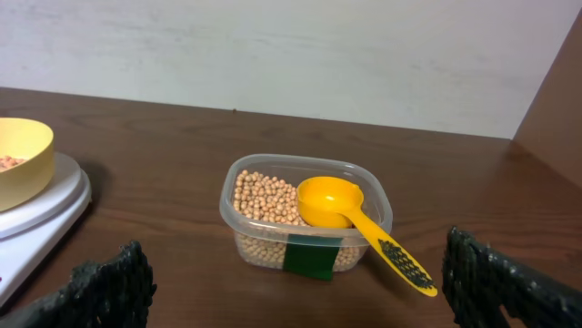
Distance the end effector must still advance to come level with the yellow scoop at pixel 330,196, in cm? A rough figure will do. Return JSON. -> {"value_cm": 19}
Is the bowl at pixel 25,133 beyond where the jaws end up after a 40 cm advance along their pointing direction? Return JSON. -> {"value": false}
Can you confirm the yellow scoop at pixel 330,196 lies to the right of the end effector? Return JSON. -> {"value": true}
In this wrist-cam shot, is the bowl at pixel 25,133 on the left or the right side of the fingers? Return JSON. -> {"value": "left"}
